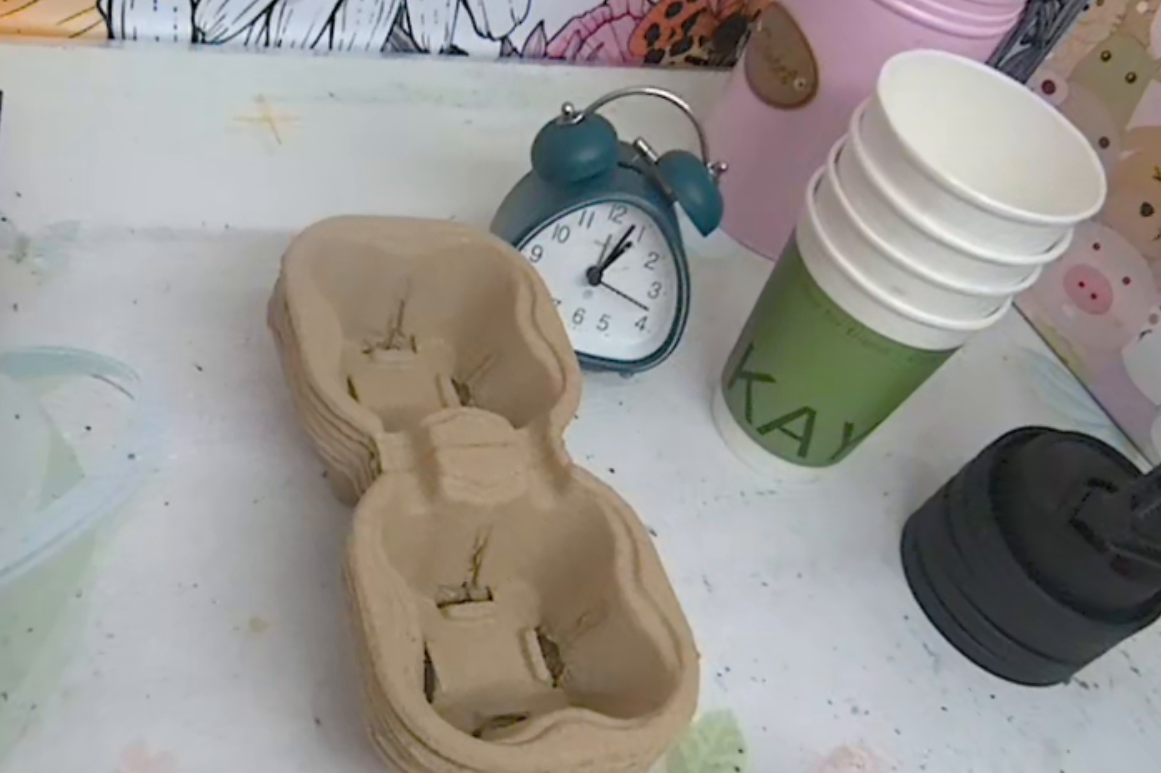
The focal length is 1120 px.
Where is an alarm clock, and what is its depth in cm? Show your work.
Position in the image: (595, 209)
Edge pixels: (556, 116), (687, 311)
Apparent span = √((687 − 556)² + (311 − 116)²) = 235 px
Physical span ≈ 9.5 cm
Distance from the camera = focal length × physical span / apparent span = 1120 × 9.5 / 235 = 45.3 cm
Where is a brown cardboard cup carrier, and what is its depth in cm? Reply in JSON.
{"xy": [528, 667], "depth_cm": 38.1}
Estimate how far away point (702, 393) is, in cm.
52.3
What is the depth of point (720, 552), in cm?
47.1
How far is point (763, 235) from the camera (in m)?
0.592
